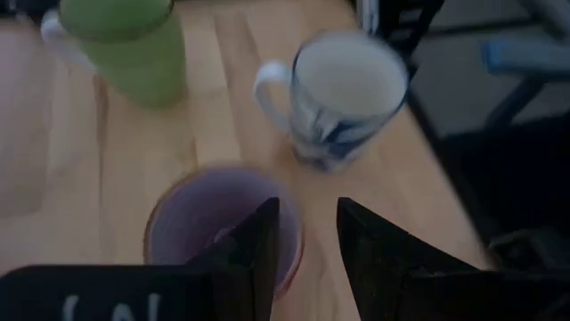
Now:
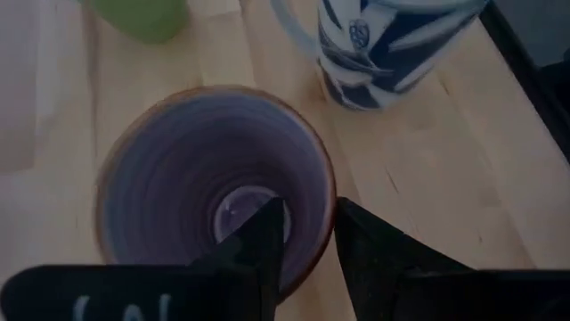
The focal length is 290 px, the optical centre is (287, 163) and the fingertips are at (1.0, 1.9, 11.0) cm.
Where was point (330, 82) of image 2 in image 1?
[297, 153]
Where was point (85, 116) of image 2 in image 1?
[92, 167]
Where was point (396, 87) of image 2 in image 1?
[343, 161]
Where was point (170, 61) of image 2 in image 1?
[168, 125]
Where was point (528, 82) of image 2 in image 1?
[435, 152]
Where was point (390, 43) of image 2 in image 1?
[335, 138]
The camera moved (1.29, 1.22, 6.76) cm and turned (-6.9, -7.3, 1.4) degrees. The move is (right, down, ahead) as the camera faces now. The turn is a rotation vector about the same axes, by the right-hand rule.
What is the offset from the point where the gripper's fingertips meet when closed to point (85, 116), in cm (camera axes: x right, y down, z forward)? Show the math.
Match in image 1: (92, 167)
Lens distortion: small
Without the rotation = (92, 167) rotated by (6.9, 7.3, -1.4) degrees = (141, 137)
Shift in x = 141 − 85 = 56 px
Pixels from centre = 141 − 287 = -146 px
Depth = (focal length × move right − pixels from centre × move ahead) / shift = (290 × 1.29 − (-146) × 6.76) / 56 = (374.1 − (-986.96)) / 56 = 1361.06 / 56 = 24.3 cm
Right of the camera ≈ -17.2 cm
Down from the camera ≈ -4.0 cm
Offset = (right, down, depth) − fingertips = (-17.2, -4.0, 24.3) − (1.0, 1.9, 11.0) = (-18.2, -5.9, 13.3) cm
Would the fingertips close on that exact spot? no
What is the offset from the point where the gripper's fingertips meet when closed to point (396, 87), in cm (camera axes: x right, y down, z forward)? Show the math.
Match in image 1: (343, 161)
Lens distortion: small
Without the rotation = (343, 161) rotated by (6.9, 7.3, -1.4) degrees = (383, 123)
Shift in y = 123 − 87 = 36 px
Pixels from centre = 123 − 163 = -40 px
Depth = (focal length × move down − pixels from centre × move ahead) / shift = (290 × 1.22 − (-40) × 6.76) / 36 = (353.8 − (-270.4)) / 36 = 624.2 / 36 = 17.3 cm
Right of the camera = (x − centre x) × depth / focal length = (396 − 287) × 17.3 / 290 = 6.5 cm
Down from the camera = (y − centre y) × depth / focal length = (87 − 163) × 17.3 / 290 = -4.5 cm
Offset = (right, down, depth) − fingertips = (6.5, -4.5, 17.3) − (1.0, 1.9, 11.0) = (5.5, -6.4, 6.3) cm
Would the fingertips close on that exact spot? no
